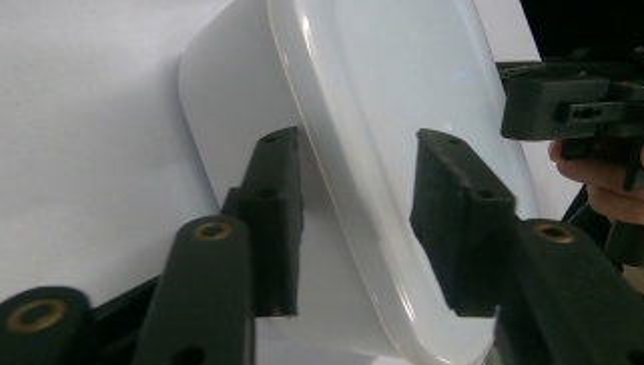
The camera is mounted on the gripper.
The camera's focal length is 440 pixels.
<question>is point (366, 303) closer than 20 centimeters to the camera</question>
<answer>Yes</answer>
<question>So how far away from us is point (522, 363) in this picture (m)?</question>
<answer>Maybe 0.065 meters.</answer>
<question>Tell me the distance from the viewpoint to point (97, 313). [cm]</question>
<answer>6.6 centimeters.</answer>
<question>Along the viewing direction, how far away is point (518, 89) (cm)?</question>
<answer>The depth is 15.9 centimeters.</answer>
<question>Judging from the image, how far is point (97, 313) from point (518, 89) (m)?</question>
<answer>Estimated: 0.151 meters.</answer>
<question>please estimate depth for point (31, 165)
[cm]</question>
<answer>11.0 centimeters.</answer>
